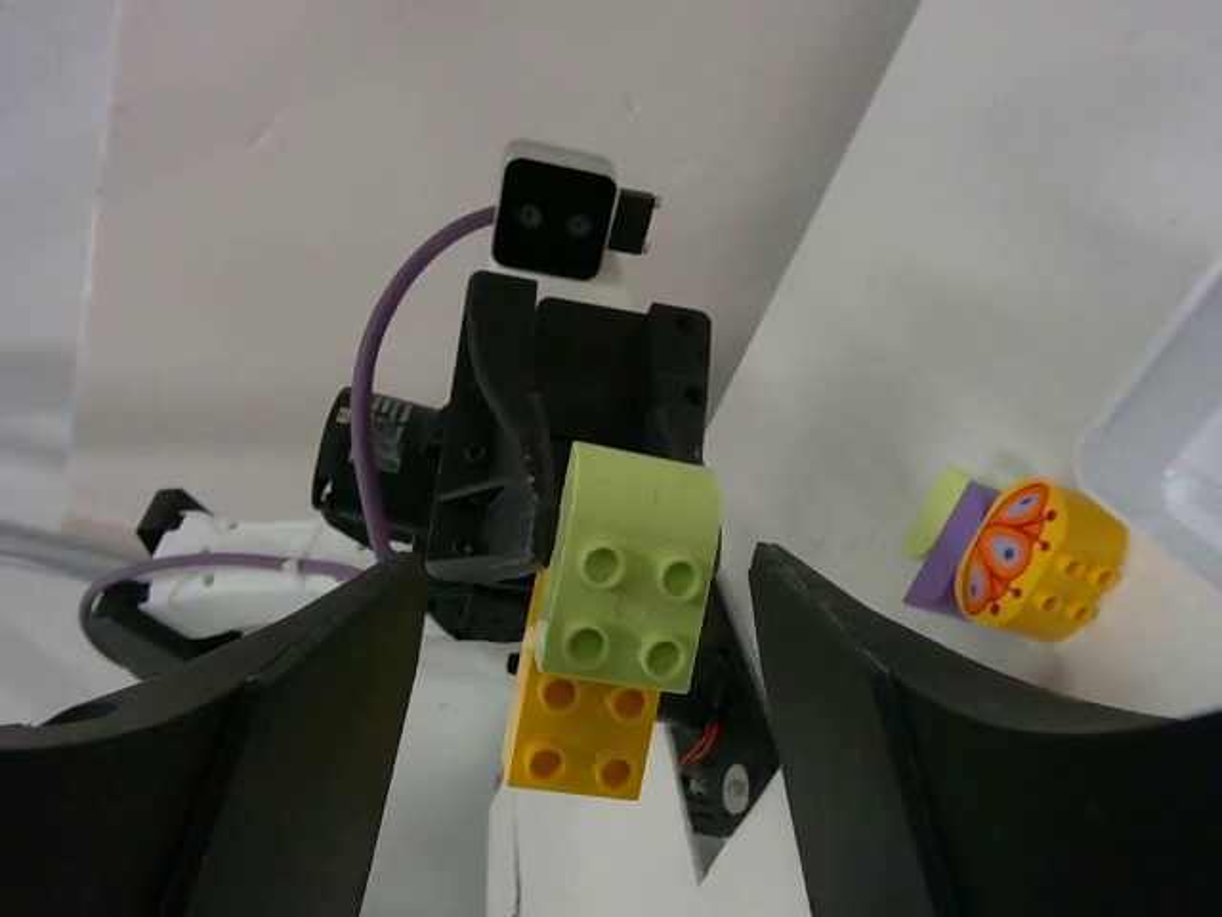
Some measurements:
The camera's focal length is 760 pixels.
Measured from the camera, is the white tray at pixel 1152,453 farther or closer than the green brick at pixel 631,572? farther
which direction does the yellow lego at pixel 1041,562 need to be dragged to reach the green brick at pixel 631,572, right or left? left
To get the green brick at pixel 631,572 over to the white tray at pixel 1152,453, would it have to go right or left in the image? right
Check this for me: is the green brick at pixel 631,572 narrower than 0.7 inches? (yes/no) no
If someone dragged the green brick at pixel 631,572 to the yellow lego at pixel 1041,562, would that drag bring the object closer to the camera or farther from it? farther
